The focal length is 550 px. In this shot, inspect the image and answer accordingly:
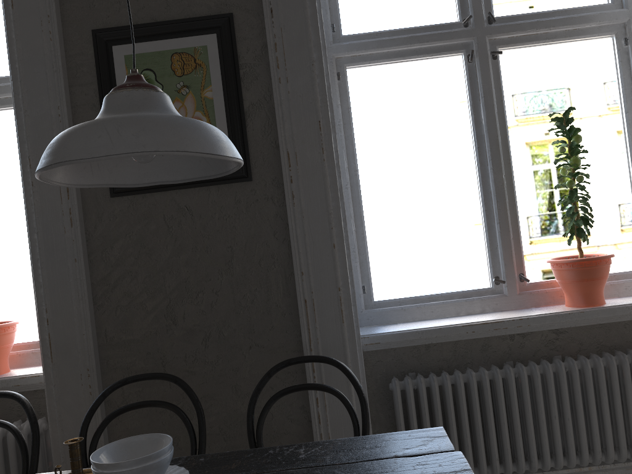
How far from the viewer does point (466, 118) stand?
19.5 feet

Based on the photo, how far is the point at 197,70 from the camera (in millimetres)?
1996

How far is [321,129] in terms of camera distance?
1.97m

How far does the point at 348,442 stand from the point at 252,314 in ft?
2.17

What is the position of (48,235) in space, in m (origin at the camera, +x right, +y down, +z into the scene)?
(-1.05, -0.01, 1.97)

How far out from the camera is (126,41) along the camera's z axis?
1996mm

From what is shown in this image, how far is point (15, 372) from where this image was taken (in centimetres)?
224

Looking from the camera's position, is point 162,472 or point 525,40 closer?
point 162,472

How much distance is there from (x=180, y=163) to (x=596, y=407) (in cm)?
186

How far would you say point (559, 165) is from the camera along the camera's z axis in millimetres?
2276

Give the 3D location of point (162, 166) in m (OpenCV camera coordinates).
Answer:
(-0.40, -0.16, 1.23)

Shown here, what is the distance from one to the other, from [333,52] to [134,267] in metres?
1.22

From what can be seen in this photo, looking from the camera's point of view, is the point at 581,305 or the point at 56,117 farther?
the point at 581,305

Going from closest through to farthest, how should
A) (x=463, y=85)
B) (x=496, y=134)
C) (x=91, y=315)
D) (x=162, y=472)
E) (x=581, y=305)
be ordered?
(x=162, y=472) → (x=91, y=315) → (x=581, y=305) → (x=496, y=134) → (x=463, y=85)

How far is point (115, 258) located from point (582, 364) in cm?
181

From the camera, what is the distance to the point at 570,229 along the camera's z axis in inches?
89.3

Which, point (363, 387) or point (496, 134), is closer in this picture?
point (363, 387)

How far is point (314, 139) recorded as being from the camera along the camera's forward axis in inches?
77.5

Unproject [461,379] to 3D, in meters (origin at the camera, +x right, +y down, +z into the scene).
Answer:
(0.47, 0.55, 2.10)

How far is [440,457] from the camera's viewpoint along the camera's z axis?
1.33 m

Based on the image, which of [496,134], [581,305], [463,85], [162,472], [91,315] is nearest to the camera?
[162,472]

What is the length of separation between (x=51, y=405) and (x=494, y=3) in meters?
5.78

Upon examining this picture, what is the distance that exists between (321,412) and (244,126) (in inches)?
42.0
